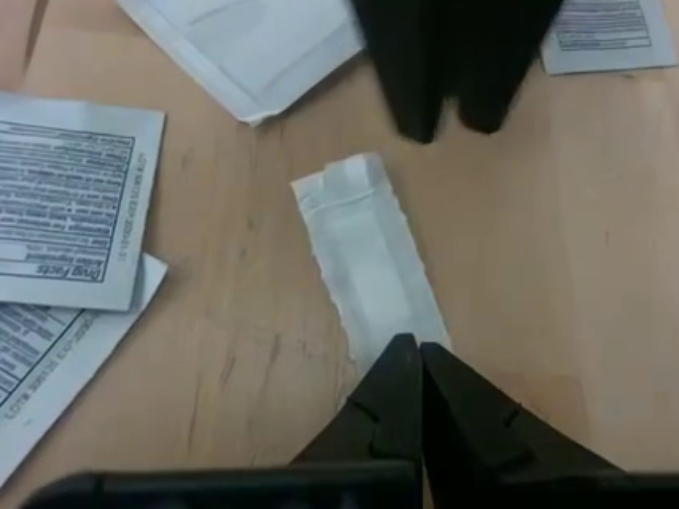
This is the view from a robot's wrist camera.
Operator: Sweeping the narrow white packet seen at [356, 221] farther from the text-printed packet seen at [10, 188]: fingers go on which side of the narrow white packet seen at [356, 221], left or right, in the camera view?
Robot: Left.
Operator: Suppose you trimmed away the right half of the picture. Would most of the text-printed packet seen at [10, 188] remain?
Robot: Yes.
